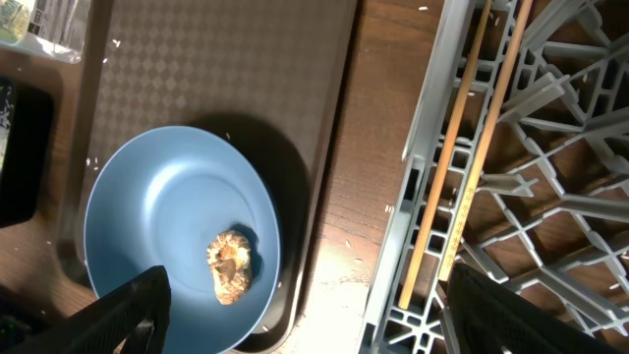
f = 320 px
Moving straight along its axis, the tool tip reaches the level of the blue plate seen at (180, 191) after 8.4 inches.
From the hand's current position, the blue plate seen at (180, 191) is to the left.
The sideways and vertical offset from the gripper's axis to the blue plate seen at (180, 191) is 5.3 inches left and 3.0 inches down.
